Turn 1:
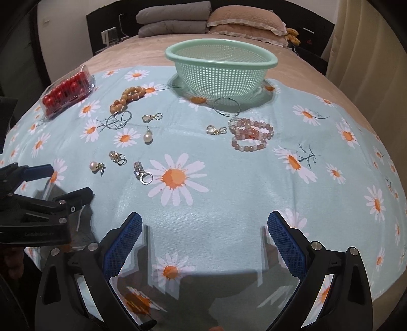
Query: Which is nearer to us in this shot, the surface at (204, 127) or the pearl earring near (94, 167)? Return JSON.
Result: {"value": "pearl earring near (94, 167)"}
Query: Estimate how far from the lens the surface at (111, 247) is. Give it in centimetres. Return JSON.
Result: {"value_cm": 6.6}
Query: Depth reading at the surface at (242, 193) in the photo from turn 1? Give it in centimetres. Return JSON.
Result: {"value_cm": 15.1}
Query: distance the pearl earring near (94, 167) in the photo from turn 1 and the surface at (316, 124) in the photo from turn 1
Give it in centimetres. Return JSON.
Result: {"value_cm": 35.4}
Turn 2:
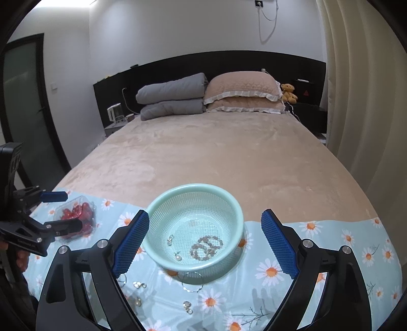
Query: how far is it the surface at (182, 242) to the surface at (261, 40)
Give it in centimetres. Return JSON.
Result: {"value_cm": 184.1}
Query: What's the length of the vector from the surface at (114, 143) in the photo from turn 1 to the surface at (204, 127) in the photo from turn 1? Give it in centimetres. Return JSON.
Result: {"value_cm": 12.5}
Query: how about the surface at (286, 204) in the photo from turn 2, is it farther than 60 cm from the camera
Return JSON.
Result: {"value": false}
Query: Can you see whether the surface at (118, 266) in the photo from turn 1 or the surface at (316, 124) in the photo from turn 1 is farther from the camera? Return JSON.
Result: {"value": "surface at (316, 124) in the photo from turn 1"}
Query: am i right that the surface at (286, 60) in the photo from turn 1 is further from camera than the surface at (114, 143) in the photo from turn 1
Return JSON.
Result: {"value": true}
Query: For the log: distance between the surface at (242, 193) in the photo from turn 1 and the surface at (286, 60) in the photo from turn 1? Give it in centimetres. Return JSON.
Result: {"value_cm": 73.8}
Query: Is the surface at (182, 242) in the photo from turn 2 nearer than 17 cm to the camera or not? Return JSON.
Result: {"value": false}
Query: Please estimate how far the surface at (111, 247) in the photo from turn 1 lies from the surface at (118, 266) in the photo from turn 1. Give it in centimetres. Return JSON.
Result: {"value_cm": 1.4}
